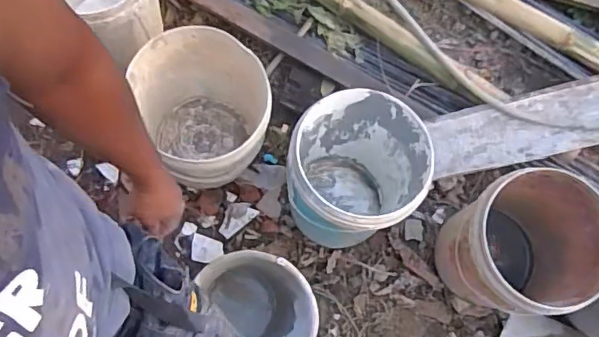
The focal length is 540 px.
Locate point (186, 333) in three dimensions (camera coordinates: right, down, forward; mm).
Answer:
(-146, 213, 693)

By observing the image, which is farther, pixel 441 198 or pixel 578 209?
pixel 441 198

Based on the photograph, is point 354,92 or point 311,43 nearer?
point 354,92

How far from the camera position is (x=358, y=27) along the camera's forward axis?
4.982ft

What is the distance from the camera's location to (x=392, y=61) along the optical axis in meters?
1.522

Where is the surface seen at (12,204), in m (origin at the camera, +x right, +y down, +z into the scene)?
(-0.158, 0.020, 0.299)

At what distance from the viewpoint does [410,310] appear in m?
1.418

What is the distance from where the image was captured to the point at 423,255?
1.450m

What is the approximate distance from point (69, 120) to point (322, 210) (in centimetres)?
68.0

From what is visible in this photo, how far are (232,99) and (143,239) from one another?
35.16 inches

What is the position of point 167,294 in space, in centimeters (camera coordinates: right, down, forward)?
(-15.5, 14.8, 63.5)

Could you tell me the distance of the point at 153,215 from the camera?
715 millimetres

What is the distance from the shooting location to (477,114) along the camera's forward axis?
1.409 metres

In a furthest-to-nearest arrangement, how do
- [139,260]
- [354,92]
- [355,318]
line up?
[355,318] > [354,92] > [139,260]

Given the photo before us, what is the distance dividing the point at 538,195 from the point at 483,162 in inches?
7.33

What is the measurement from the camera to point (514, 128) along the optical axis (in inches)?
54.64

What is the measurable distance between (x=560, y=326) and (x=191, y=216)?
101.5cm

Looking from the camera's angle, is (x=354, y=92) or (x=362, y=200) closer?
(x=354, y=92)

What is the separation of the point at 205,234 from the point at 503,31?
1032 millimetres

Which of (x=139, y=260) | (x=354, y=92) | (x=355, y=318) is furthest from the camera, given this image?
(x=355, y=318)

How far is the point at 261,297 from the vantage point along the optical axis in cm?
134.3

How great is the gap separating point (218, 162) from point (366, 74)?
1.884 ft

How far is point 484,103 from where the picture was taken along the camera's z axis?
1420 mm
